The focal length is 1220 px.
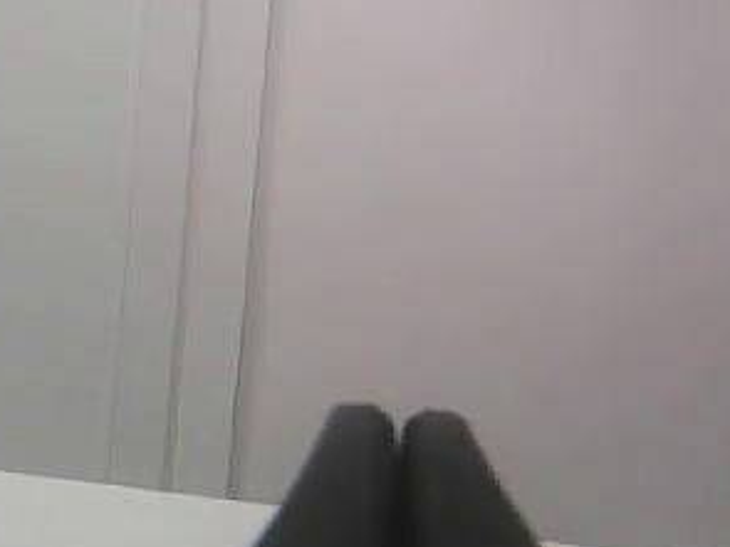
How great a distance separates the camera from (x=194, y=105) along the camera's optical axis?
99.5cm

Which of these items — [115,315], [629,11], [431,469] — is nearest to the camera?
[431,469]

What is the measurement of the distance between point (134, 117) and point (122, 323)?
17.2cm

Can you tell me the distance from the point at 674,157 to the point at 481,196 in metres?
0.153

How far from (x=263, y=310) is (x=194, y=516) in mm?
270

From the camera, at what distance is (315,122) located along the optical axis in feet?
3.197

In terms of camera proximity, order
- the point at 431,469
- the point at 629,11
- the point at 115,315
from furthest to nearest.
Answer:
1. the point at 115,315
2. the point at 629,11
3. the point at 431,469

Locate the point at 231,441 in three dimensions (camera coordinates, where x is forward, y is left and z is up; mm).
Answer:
(1032, 111, -139)

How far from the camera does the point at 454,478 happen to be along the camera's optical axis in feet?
0.334

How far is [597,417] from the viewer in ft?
3.185

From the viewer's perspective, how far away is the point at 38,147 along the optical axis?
1.018 meters

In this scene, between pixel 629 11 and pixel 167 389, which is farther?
pixel 167 389

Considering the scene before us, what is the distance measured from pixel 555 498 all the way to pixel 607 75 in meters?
0.338

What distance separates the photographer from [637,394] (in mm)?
964

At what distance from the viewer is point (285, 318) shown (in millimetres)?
996

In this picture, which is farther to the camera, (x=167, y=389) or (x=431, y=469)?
(x=167, y=389)

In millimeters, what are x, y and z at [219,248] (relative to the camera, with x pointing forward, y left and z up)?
(1004, 120, 21)

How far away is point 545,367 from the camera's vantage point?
97.0cm

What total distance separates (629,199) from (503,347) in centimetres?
15.4

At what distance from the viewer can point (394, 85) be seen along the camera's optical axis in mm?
962

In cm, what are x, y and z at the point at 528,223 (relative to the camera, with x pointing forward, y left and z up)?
(95.9, -12.9, 3.9)

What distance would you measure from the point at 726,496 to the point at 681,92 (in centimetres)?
31.8

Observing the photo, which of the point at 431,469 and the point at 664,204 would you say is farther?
the point at 664,204
